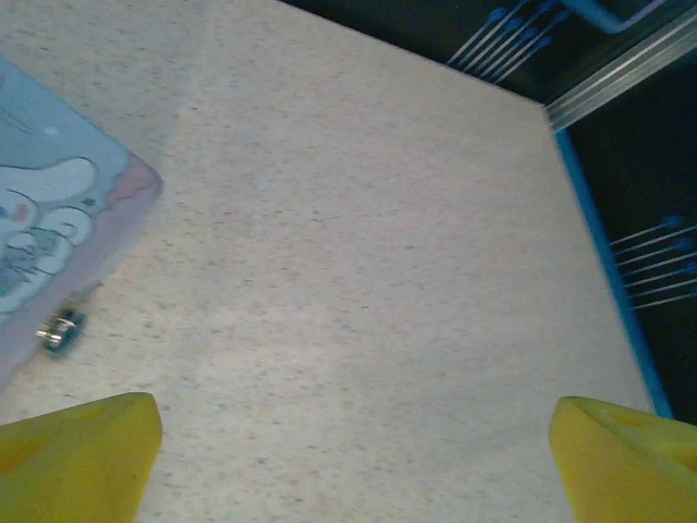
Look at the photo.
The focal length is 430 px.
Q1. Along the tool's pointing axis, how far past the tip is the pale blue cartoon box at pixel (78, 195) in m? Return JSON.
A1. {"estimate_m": 0.132}

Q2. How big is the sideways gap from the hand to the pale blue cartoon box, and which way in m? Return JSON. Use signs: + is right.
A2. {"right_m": -0.139}

